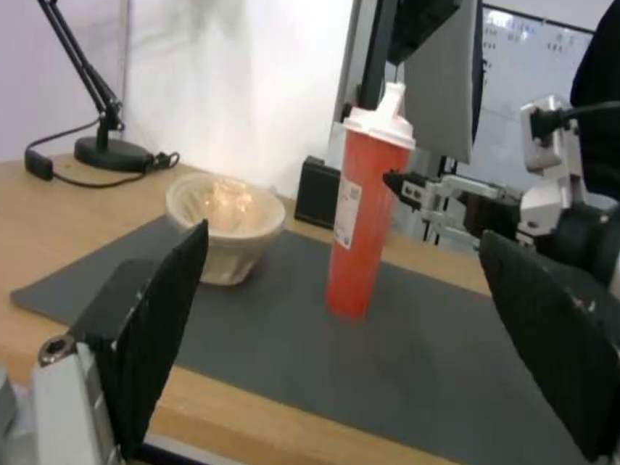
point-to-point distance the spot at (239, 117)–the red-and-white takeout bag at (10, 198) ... Not in this picture
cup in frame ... True
